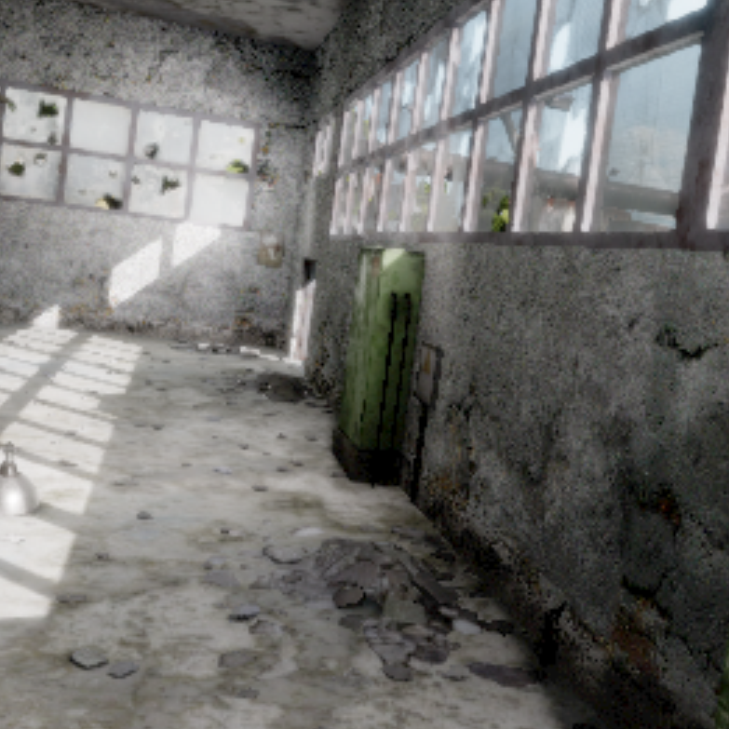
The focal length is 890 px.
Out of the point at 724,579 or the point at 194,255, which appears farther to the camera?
the point at 194,255

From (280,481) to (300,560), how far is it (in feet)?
7.80

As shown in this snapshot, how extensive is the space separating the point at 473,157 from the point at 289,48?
1351 cm

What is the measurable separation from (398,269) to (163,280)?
1231cm

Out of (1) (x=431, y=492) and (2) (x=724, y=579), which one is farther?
(1) (x=431, y=492)

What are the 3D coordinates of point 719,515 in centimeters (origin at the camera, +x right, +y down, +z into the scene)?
(164, 69, 397)

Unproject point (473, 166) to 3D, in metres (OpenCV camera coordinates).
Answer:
(1.05, -1.87, 8.25)

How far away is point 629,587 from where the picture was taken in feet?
15.4

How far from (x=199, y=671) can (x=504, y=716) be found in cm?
168

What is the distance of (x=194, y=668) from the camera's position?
510 centimetres

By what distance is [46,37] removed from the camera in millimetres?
19476

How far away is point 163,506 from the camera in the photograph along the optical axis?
8025 mm

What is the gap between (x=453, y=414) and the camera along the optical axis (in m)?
7.96

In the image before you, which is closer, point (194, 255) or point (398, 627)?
point (398, 627)

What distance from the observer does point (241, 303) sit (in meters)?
21.0

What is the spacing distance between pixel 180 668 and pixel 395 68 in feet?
29.6

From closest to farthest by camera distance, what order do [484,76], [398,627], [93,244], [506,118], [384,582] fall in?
[398,627] < [384,582] < [484,76] < [93,244] < [506,118]

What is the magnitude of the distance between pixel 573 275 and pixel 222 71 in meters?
16.3

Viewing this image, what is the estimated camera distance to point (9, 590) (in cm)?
595

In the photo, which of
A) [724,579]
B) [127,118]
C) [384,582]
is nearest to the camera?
[724,579]

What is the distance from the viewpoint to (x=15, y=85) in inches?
769

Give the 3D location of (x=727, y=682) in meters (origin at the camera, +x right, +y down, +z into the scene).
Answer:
(1.30, 1.13, 3.09)

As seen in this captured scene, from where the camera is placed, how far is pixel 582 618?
521 cm
